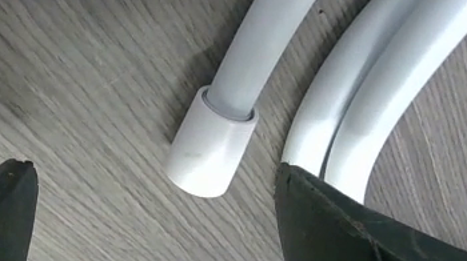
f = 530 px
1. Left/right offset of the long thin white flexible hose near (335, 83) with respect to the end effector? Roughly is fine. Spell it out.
Right: fifty-four millimetres.
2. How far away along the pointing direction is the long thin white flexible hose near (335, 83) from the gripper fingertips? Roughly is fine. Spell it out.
Twenty-four millimetres.
